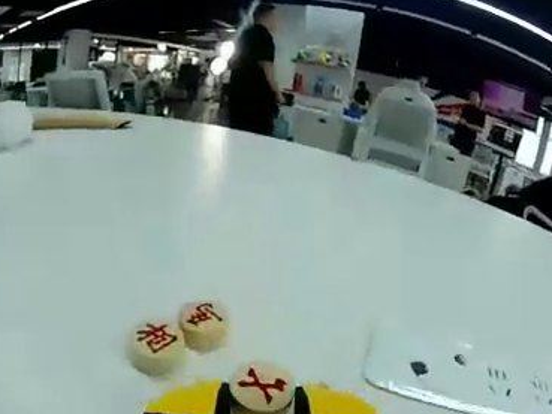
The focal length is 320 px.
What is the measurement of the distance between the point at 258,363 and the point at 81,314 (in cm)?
10.3

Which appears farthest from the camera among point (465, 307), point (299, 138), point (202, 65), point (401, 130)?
point (202, 65)

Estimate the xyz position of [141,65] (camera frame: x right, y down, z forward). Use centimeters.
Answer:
(-206.4, -229.0, 431.5)

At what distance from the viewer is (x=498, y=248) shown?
1.165 ft

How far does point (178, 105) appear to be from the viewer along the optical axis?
4.400 metres

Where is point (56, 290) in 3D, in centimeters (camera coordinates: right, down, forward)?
(-13.3, 4.8, 15.3)

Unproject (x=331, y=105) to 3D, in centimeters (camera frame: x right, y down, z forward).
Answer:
(64.5, -118.9, 352.2)

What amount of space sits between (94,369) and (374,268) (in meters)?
0.215

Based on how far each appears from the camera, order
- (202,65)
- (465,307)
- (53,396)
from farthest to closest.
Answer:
(202,65), (465,307), (53,396)

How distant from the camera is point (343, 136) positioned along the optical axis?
9.317ft

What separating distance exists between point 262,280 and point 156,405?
0.133 metres

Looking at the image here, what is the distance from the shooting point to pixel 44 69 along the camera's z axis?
394.3 centimetres

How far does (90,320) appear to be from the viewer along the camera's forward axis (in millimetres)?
140

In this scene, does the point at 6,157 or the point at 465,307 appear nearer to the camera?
the point at 465,307

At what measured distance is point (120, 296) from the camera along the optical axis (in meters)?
0.164

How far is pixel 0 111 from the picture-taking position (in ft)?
1.314

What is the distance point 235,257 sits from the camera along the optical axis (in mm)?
229

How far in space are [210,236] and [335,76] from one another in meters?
3.666

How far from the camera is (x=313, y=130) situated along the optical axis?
2871 millimetres

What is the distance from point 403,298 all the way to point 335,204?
7.16 inches

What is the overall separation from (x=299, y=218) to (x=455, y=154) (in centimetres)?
260.3

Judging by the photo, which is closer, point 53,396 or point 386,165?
point 53,396

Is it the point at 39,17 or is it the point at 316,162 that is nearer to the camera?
the point at 316,162
